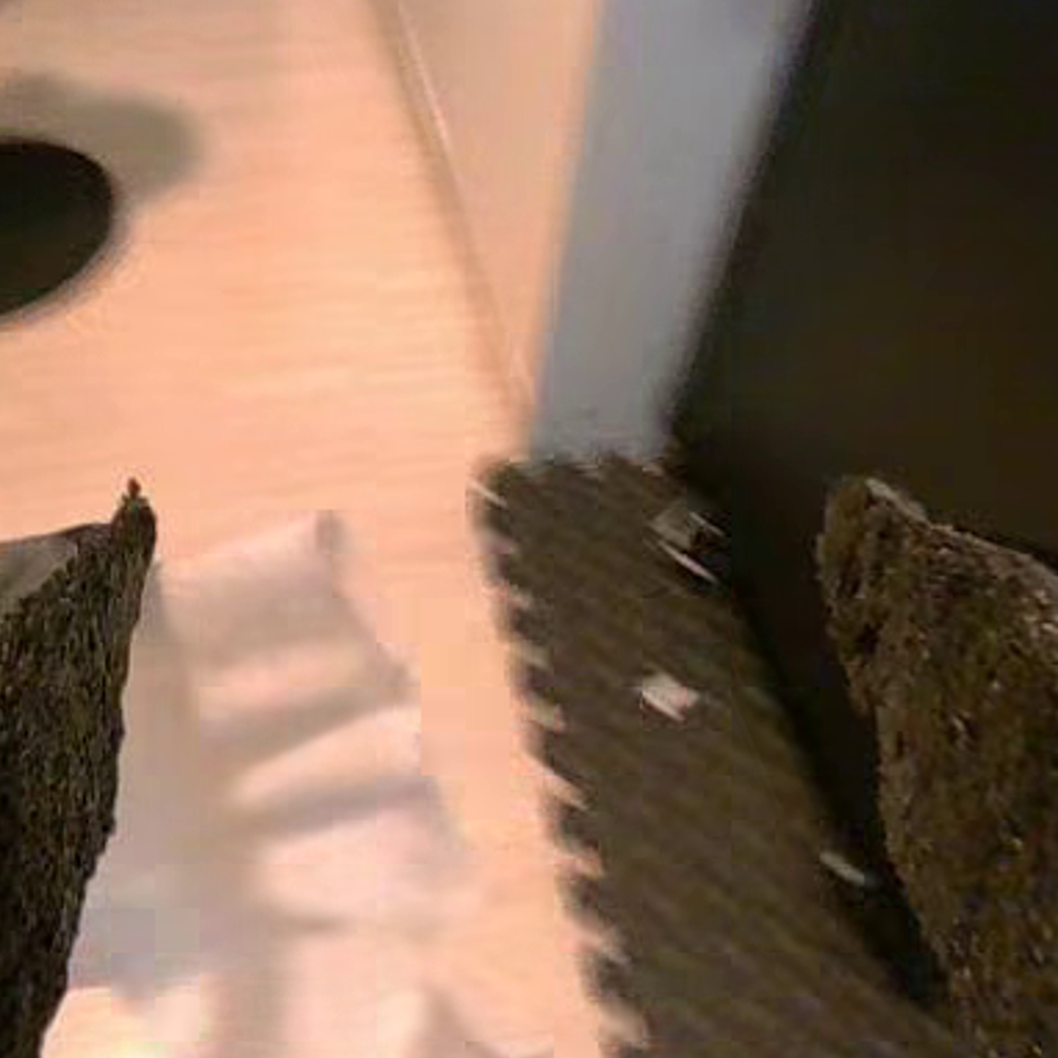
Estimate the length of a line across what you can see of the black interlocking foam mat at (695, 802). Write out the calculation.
Actual size ≈ 19.9 cm
Endpoints: (560, 870), (798, 751)
Size in the image = sqrt((798 - 560)^2 + (870 - 751)^2) = 266 px
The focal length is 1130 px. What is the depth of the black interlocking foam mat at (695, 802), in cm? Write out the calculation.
Distance from the camera = focal length * actual size / size in the image = 1130 * 19.9 / 266 = 84.5 cm
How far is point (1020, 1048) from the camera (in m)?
0.074
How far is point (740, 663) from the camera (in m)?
0.877
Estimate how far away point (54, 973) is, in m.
0.079
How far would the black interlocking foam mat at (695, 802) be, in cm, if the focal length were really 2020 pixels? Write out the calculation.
Distance from the camera = focal length * actual size / size in the image = 2020 * 19.9 / 266 = 151.1 cm
